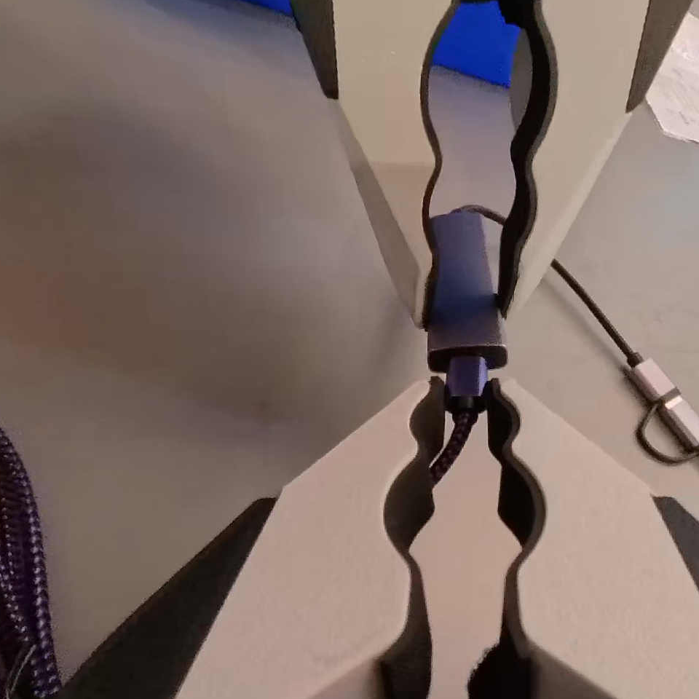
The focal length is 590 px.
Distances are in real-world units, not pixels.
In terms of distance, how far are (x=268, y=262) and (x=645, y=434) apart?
0.17 m

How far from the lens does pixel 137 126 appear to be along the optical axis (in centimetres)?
26.4

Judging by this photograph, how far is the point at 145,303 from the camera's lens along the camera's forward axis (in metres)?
0.21

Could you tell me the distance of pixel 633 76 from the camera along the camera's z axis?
136 mm

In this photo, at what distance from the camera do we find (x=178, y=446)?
0.588 ft

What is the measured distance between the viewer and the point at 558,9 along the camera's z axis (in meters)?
0.13

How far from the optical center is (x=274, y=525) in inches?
3.49

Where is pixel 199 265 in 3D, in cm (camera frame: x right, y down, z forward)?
(-4.8, -2.6, 22.7)

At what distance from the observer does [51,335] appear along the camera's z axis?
7.61 inches

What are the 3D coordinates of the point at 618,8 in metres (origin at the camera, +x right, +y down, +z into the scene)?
(0.059, -0.072, 0.130)

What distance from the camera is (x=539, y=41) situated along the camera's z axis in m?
0.14

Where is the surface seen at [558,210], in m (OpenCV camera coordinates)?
(0.055, -0.035, 0.150)

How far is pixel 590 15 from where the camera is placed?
131 mm
